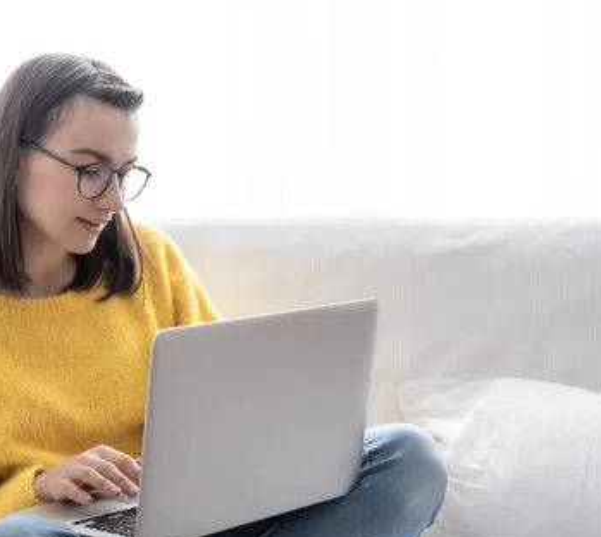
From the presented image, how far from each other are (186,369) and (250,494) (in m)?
0.19

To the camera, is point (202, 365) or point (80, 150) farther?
point (80, 150)

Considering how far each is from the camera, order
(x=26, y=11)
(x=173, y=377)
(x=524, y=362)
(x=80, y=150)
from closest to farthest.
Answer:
(x=173, y=377) → (x=80, y=150) → (x=524, y=362) → (x=26, y=11)

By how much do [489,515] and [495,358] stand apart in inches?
12.3

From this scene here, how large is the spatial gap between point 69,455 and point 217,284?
1.39 ft

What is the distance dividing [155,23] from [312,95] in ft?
1.04

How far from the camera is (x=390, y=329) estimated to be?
2.12m

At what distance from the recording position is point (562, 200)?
2.70 m

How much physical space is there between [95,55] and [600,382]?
113 cm

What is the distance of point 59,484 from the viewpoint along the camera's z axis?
158 cm

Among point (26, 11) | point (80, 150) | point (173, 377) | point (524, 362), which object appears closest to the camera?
point (173, 377)

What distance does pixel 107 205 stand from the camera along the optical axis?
1.78m

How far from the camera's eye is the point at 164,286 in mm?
1941

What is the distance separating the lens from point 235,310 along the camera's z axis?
83.2 inches

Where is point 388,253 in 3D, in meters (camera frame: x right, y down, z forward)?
(0.13, -0.02, 2.13)

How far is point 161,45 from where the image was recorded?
265 cm

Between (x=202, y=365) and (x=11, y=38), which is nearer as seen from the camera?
(x=202, y=365)

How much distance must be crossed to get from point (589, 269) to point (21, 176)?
0.84m

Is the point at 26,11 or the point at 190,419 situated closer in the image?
the point at 190,419

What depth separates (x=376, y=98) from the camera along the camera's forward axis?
2.67 metres

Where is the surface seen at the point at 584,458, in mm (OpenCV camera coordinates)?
(372, 249, 1890)

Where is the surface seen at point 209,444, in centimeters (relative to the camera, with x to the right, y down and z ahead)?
(-9, 18, 142)

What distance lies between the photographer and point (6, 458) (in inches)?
67.8
